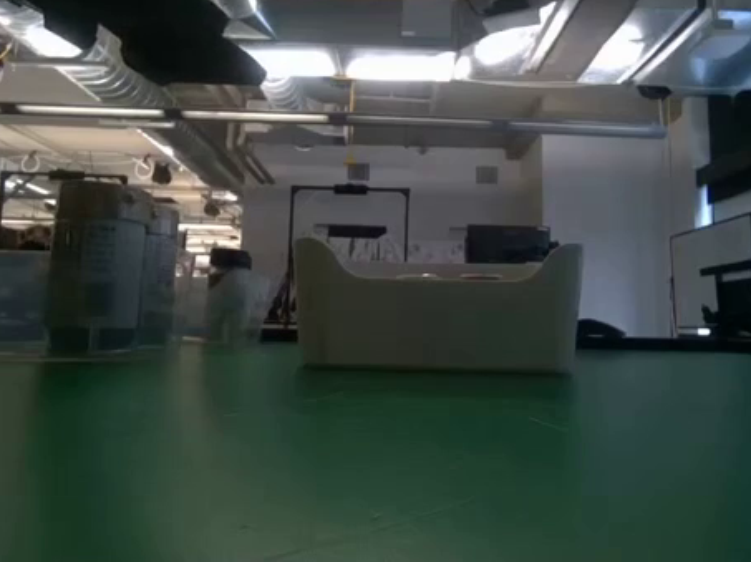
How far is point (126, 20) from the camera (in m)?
0.241
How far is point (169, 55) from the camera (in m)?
0.323
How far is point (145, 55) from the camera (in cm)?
32.9
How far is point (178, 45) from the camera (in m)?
0.323
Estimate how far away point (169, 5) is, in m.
0.242
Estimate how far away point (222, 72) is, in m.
0.318
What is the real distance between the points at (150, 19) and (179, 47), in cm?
8.7
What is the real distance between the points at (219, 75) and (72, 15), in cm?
8.6
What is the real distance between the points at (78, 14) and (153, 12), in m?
0.033
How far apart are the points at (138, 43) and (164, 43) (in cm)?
1.8
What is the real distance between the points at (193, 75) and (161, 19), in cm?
8.1
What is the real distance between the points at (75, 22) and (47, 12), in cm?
2.1
